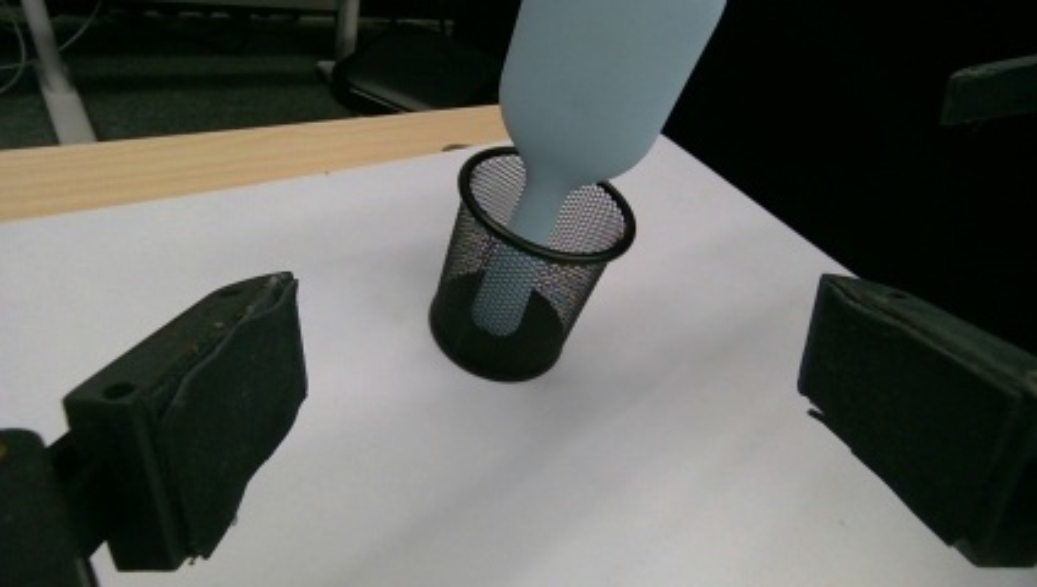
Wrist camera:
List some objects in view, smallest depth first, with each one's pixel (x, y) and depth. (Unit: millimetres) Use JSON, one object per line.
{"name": "light blue spatula", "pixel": [588, 86], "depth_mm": 210}
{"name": "black mesh pen holder", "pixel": [505, 306], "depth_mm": 261}
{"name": "black chair", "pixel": [456, 62], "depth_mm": 1131}

